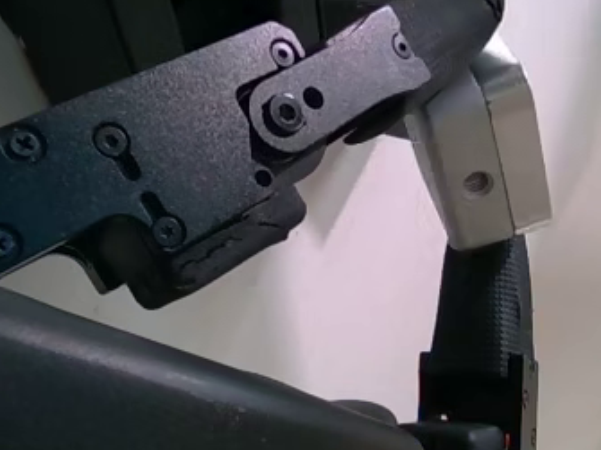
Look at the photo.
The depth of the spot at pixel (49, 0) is 0.179 metres.
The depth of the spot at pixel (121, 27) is 0.174 metres.
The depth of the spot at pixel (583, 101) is 0.817 metres.
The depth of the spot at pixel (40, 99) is 0.209 metres.
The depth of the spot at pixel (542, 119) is 0.676 metres.
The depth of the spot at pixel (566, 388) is 1.066 metres.
